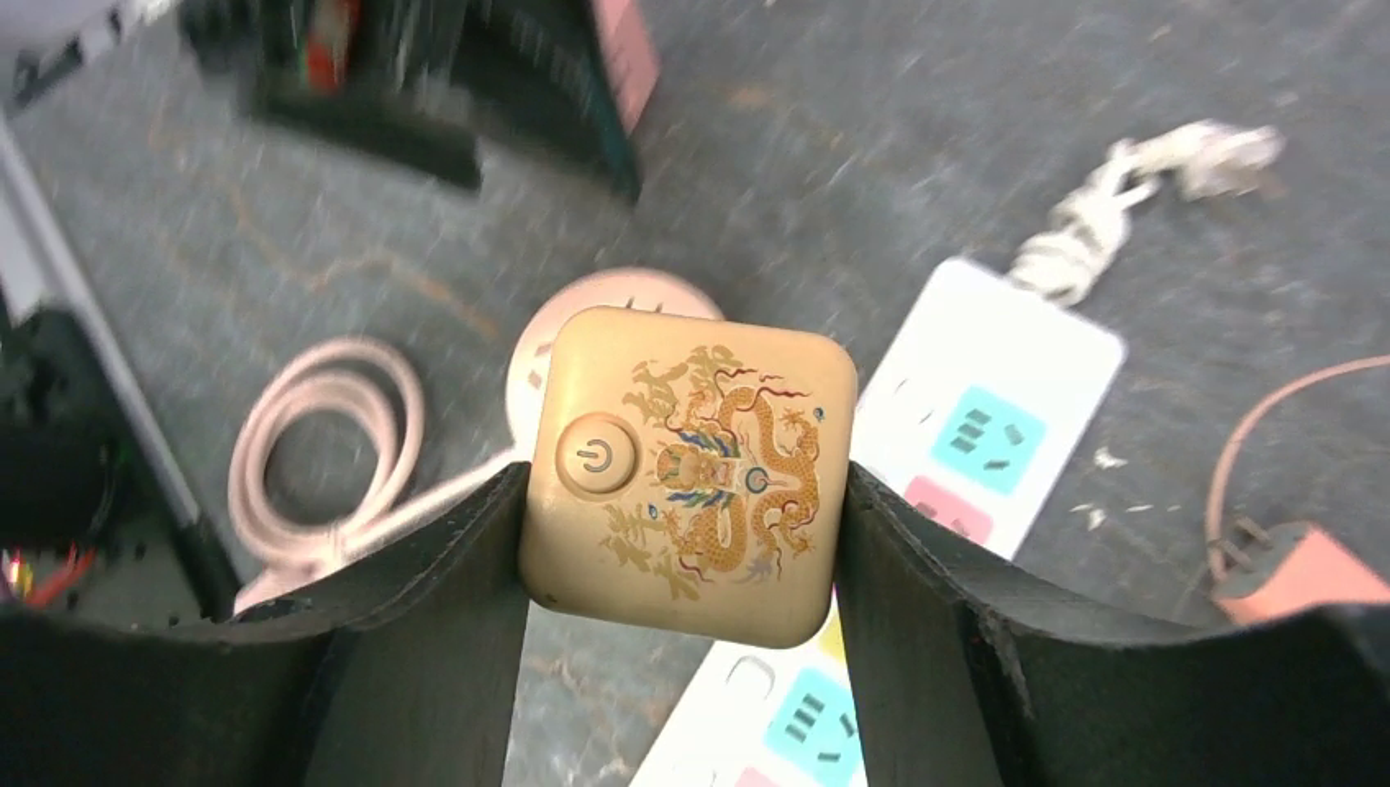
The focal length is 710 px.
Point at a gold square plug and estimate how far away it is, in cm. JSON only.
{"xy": [689, 473], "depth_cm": 12.0}
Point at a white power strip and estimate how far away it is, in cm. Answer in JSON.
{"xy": [984, 412], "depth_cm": 27.2}
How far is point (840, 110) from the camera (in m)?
0.335
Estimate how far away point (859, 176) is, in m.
0.328
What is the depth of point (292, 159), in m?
0.375
